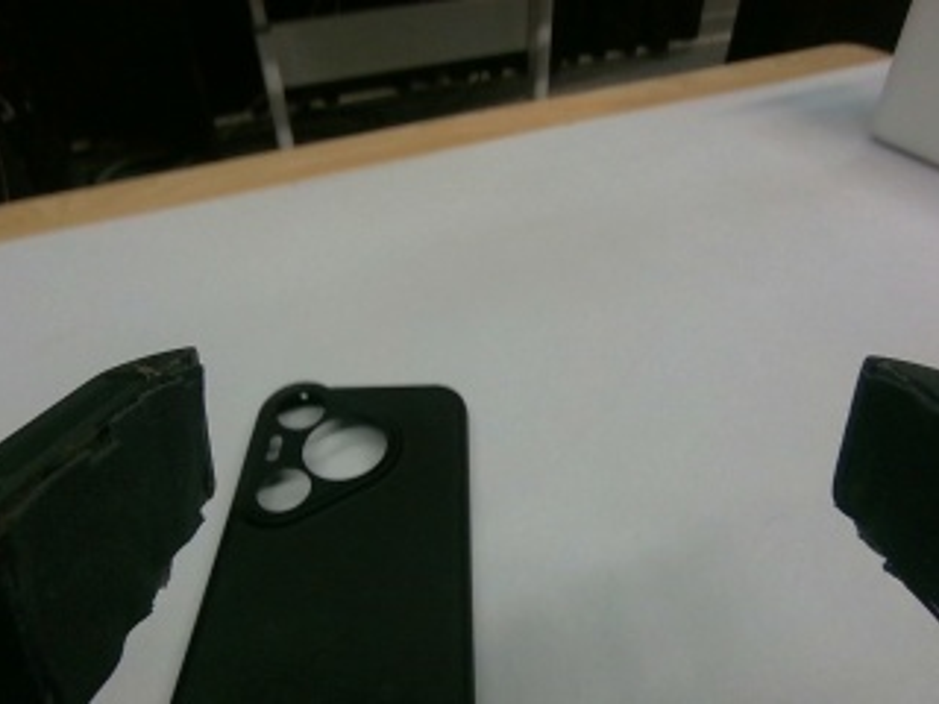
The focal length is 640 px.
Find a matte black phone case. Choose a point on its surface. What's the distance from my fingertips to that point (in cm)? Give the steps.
Where the fingertips would meet: at (517, 395), depth ≈ 11.4 cm
Matte black phone case: at (335, 611), depth ≈ 17.9 cm
Forward = object depth − fingertip depth = 17.9 − 11.4 = 6.5 cm
Right of the fingertips ≈ -4.5 cm
Down from the fingertips ≈ 6.5 cm
Total distance = √(forward² + right² + down²) = √(6.5² + (-4.5)² + 6.5²) = 10.2 cm
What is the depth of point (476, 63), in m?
2.156
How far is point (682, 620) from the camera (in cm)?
18.4
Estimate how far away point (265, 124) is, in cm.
188.1
